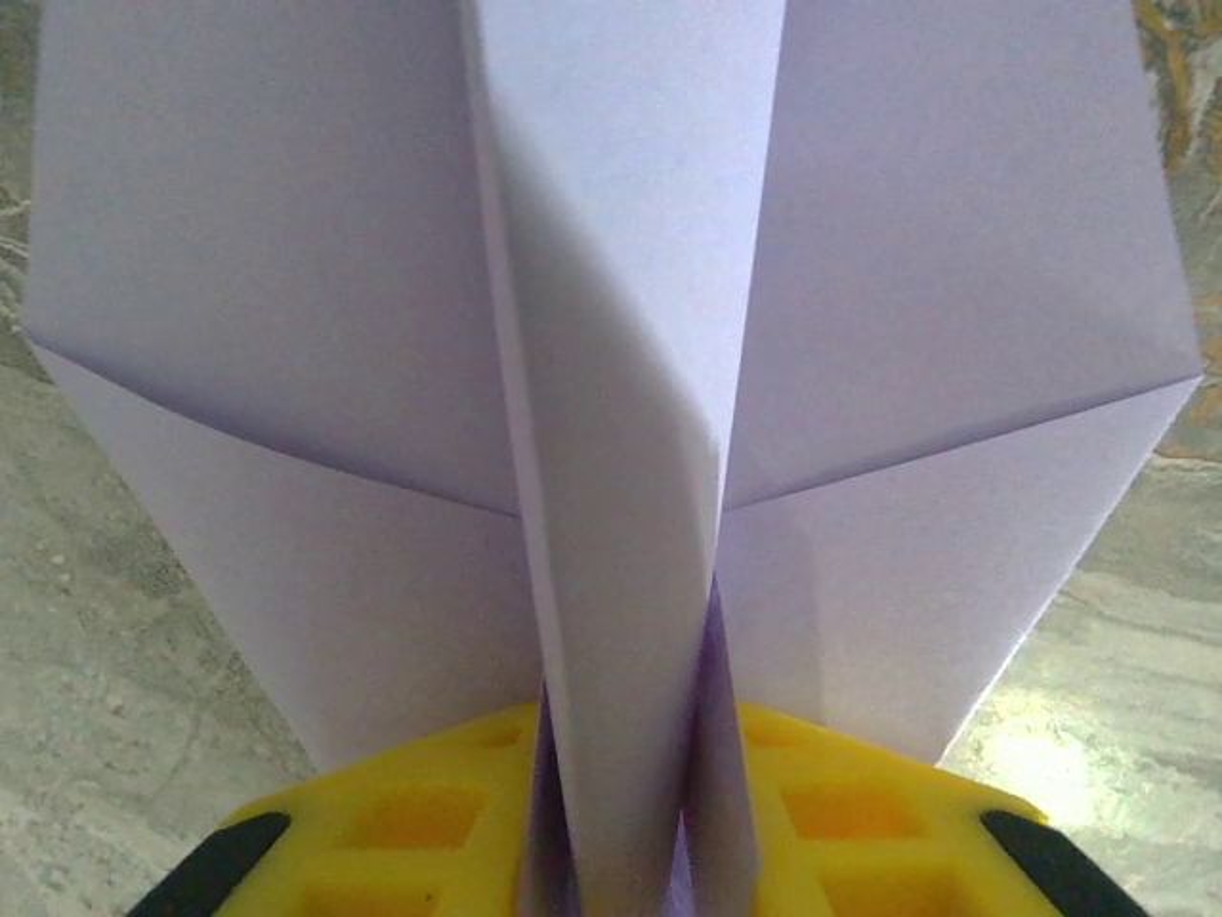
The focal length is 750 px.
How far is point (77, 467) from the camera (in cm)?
9.0
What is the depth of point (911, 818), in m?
0.066
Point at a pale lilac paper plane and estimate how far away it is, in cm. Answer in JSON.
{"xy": [405, 285], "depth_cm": 8.2}
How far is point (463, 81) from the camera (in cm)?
7.9
